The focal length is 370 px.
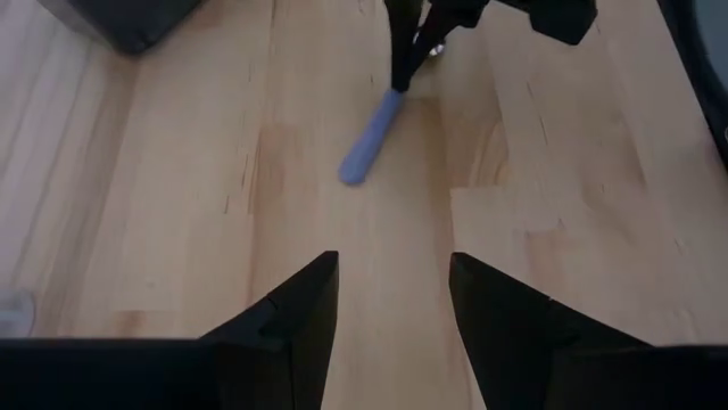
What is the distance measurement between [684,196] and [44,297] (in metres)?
0.434

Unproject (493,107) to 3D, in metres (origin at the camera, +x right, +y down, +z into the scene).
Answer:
(0.096, -0.077, 0.280)

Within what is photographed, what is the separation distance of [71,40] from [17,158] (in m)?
0.117

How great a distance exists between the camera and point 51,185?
26.8cm

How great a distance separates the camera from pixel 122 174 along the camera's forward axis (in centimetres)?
27.0

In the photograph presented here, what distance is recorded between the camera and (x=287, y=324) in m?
0.064

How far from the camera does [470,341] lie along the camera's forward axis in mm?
91

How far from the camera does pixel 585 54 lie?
295 mm

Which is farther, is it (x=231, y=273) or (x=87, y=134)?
(x=87, y=134)

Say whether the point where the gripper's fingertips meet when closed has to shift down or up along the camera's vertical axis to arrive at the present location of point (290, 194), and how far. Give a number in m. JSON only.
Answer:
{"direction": "up", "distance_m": 0.029}

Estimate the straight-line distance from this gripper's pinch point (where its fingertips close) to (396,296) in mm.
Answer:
129

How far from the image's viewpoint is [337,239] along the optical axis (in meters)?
0.247

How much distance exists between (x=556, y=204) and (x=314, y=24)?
0.796 feet

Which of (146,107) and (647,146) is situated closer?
(647,146)

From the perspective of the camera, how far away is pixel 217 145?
0.276 m

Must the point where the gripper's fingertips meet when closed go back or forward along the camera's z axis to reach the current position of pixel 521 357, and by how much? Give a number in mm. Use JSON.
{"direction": "back", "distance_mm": 42}

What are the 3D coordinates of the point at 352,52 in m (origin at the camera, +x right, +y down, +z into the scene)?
(-0.012, -0.128, 0.303)

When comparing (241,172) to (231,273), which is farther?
(241,172)

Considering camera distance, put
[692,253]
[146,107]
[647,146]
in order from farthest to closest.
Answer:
[146,107], [647,146], [692,253]

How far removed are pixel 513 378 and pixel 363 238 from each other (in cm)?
18.0

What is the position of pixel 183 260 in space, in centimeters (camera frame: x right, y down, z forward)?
(-12.2, 3.5, 24.5)

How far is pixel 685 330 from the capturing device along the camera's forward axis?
0.720 feet

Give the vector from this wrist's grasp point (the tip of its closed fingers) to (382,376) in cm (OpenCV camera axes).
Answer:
(-0.1, 8.0, 10.7)

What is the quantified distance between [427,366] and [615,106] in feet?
0.777

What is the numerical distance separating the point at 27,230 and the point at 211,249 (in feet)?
0.441

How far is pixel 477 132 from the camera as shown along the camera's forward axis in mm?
273

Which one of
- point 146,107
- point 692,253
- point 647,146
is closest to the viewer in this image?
point 692,253
